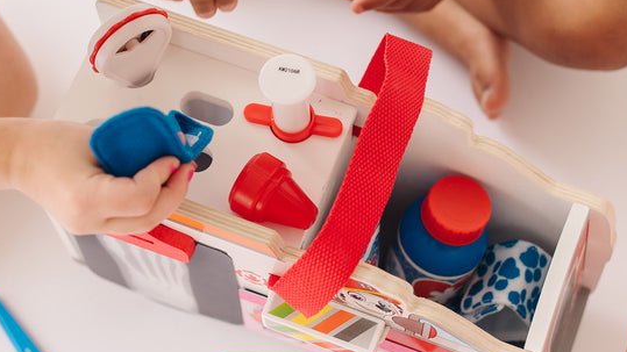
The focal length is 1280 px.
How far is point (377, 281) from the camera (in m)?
0.61
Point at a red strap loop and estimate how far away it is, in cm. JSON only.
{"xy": [362, 176], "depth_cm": 61.6}
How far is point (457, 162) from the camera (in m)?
0.68
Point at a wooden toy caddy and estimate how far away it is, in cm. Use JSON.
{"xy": [316, 164], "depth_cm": 64.3}
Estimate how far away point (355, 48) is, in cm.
85.6
